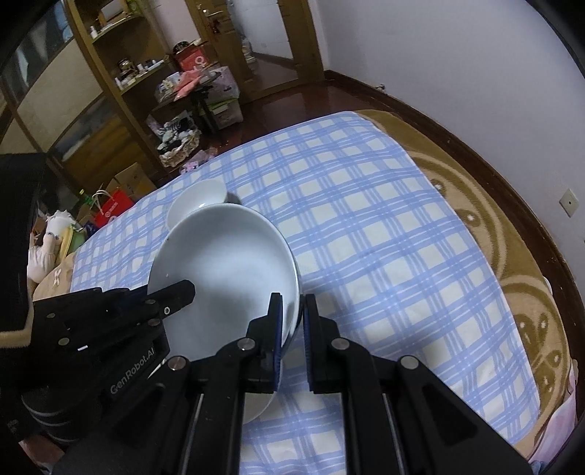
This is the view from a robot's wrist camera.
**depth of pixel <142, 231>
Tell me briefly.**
The range from the camera to pixel <142, 231> is 40.6 centimeters.

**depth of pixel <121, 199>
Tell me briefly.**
The range from the camera to pixel <121, 199> is 90.0 centimeters.

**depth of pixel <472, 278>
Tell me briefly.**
The range from the camera to pixel <472, 278> is 21.1 centimeters.

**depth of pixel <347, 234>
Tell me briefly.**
The range from the camera to pixel <347, 234> is 28.3 centimeters.

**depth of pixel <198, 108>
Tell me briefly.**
The range from the camera to pixel <198, 108> is 130.5 centimeters.

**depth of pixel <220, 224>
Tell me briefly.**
The range from the camera to pixel <220, 224> is 14.1 centimeters.

